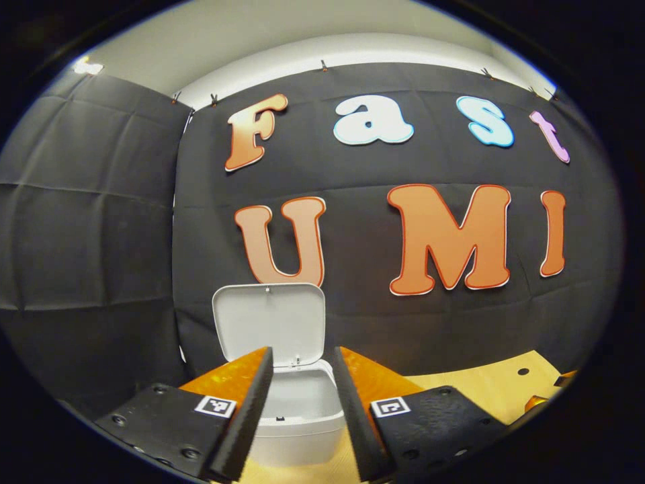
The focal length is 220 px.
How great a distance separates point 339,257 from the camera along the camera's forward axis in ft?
2.01

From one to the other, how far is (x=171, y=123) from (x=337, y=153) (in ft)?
2.86

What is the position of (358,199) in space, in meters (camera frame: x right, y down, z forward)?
(0.104, -0.138, 0.598)

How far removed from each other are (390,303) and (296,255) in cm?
32.6

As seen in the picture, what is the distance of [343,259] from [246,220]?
1.193 feet

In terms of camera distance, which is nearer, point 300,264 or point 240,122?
point 300,264

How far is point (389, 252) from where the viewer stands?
578mm

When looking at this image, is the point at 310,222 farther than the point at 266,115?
No

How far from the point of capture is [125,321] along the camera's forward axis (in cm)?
46.4

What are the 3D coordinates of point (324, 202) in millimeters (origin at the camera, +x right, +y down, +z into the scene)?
(8, -133, 624)

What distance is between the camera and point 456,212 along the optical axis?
0.52 meters

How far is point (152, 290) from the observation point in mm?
613

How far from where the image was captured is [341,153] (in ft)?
2.05

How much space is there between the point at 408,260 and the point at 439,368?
49.2cm

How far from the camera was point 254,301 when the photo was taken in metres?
0.37

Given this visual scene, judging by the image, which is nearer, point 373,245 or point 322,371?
point 322,371

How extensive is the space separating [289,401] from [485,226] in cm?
73.1

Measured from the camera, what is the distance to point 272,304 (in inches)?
14.99

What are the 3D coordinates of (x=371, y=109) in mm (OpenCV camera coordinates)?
(182, -519, 601)

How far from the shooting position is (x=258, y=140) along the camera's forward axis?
0.73 m

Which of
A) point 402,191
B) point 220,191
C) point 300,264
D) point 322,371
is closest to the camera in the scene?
point 322,371

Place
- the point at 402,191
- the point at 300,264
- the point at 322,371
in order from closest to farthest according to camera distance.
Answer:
1. the point at 322,371
2. the point at 402,191
3. the point at 300,264

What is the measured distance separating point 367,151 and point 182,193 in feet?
2.51
